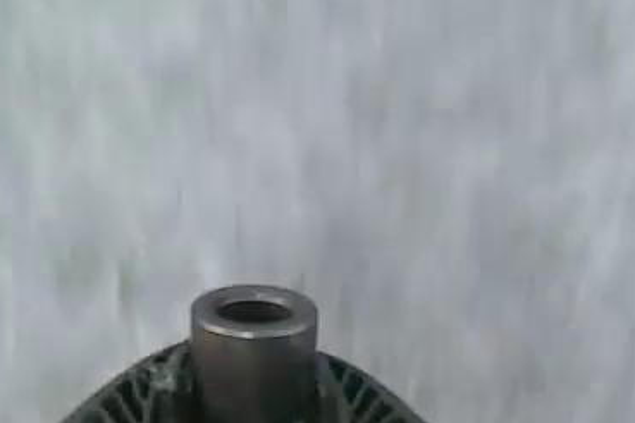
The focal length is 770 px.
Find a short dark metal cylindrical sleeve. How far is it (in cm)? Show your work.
Location: (255, 332)
Opposite edges: (197, 413), (307, 416)
Span in pixels = √((307 − 197)² + (416 − 413)²) = 110 px
Actual span ≈ 1.6 cm
Depth = focal length × actual span / span in pixels = 770 × 1.6 / 110 = 11.2 cm
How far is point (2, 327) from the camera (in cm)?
16.9
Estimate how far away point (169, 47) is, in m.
0.188
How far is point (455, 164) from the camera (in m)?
0.182
